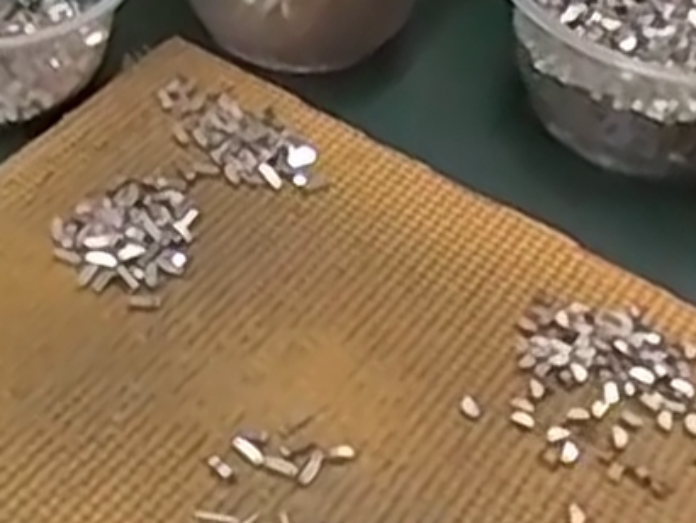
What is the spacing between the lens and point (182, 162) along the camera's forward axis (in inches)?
17.07

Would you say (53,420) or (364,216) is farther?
(364,216)

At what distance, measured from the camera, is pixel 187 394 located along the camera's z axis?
0.372 meters

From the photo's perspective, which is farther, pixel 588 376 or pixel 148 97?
pixel 148 97

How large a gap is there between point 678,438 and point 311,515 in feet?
0.352

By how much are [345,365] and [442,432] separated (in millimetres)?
34

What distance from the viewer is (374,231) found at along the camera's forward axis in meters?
0.424

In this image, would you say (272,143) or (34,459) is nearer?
(34,459)

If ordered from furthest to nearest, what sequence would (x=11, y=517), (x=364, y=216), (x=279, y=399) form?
1. (x=364, y=216)
2. (x=279, y=399)
3. (x=11, y=517)

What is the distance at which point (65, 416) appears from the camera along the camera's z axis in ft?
1.189

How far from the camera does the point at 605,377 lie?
38.9cm

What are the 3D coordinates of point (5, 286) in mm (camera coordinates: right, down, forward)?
(-107, 8, 392)

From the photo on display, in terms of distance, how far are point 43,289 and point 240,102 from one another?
108mm

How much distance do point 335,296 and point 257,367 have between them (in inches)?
1.46

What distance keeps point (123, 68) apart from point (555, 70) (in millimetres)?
159

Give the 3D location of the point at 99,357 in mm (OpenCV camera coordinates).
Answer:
(-74, 29, 377)

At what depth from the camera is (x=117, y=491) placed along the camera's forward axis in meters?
0.348

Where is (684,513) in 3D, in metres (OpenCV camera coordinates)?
(0.089, 0.067, 0.364)

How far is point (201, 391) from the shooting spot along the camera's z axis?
0.374m

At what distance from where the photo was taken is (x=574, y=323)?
40.2cm

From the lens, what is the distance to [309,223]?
424mm

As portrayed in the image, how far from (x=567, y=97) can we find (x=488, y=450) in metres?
0.142

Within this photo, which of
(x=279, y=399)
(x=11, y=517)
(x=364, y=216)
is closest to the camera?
(x=11, y=517)
